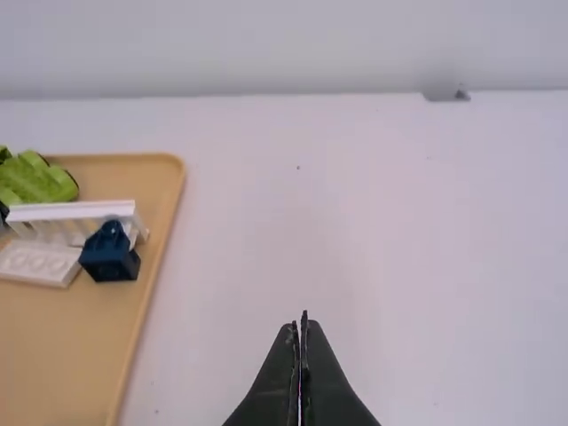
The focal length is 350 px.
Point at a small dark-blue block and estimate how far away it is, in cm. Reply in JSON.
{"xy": [110, 254], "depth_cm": 25.0}
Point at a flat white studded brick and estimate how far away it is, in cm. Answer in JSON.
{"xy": [36, 263], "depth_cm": 26.8}
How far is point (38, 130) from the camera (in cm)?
43.2
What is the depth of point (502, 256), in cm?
29.5
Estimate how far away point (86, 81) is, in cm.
50.1
